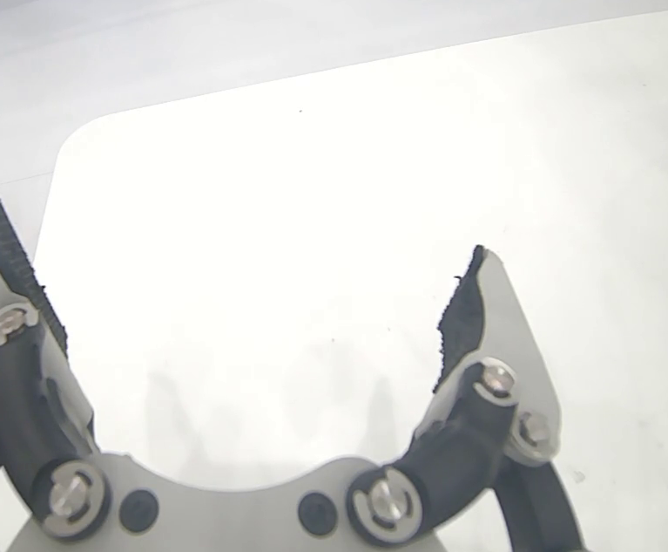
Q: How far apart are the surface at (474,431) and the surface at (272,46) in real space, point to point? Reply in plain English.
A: Around 1.637 meters.
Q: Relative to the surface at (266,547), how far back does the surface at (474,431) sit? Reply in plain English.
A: My estimate is 0.024 meters.
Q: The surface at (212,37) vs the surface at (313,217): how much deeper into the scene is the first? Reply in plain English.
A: I'd say 1.178 meters.
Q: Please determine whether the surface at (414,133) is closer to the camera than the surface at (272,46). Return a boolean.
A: true
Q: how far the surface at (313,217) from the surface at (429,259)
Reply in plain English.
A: Around 0.082 meters.
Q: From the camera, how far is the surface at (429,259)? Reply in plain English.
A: The camera is 0.290 meters from the surface at (429,259).
